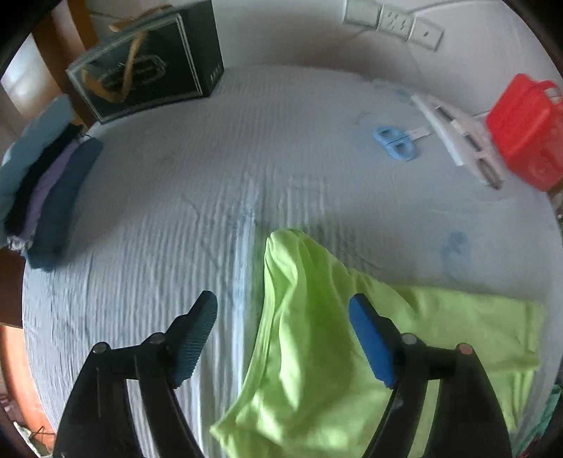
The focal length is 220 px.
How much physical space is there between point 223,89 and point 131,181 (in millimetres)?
216

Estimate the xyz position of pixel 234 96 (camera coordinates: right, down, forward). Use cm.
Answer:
(-7.8, -22.8, 29.0)

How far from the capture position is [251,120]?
266mm

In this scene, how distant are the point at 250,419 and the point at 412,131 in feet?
1.400

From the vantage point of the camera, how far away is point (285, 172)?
23.5cm

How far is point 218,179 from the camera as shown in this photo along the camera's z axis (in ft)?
0.755

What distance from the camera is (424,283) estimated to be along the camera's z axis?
0.638 ft

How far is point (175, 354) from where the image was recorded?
6.5 centimetres

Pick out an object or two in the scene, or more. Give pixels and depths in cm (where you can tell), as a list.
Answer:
- scissors (396, 141): 26.1 cm
- black box (148, 60)

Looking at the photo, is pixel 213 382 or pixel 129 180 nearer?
pixel 213 382

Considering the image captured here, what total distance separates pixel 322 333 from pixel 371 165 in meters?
0.203

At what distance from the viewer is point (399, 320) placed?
0.157m

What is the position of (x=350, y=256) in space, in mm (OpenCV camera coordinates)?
(64, 17, 203)

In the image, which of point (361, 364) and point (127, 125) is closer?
point (361, 364)

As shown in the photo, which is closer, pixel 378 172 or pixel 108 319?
pixel 108 319

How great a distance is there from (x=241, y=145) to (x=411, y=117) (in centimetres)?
30.0

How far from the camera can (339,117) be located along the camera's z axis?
275 mm

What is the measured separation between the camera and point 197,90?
27.9cm
